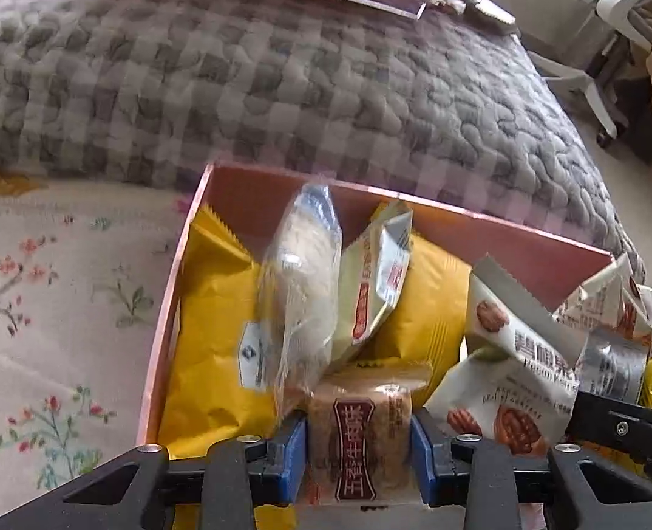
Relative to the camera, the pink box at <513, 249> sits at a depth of 25.2 cm.
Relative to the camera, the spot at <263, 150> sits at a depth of 25.1 cm.
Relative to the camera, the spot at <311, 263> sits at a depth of 15.3 cm.
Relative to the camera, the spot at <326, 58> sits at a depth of 26.1 cm.
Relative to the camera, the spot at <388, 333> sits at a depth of 17.7 cm.
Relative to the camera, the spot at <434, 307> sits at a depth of 18.4 cm.
